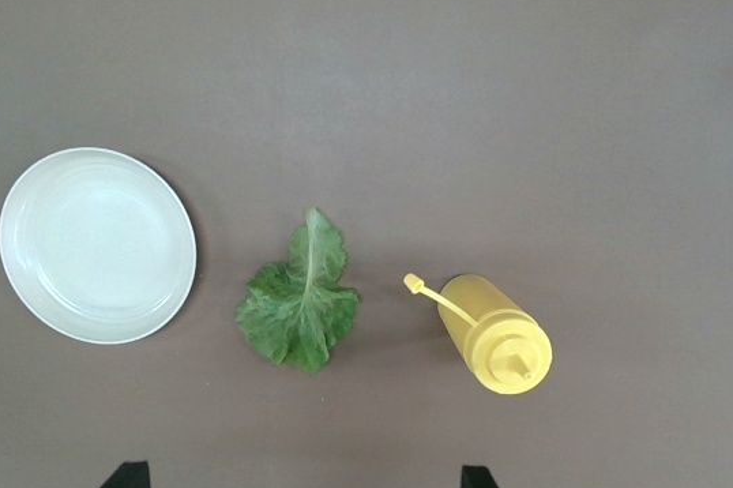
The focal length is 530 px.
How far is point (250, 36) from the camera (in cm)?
50.1
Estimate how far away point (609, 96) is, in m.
0.51
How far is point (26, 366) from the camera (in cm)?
58.0
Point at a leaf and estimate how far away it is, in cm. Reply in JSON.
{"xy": [294, 312], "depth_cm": 54.4}
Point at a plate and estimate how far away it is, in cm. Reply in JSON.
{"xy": [98, 244], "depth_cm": 54.3}
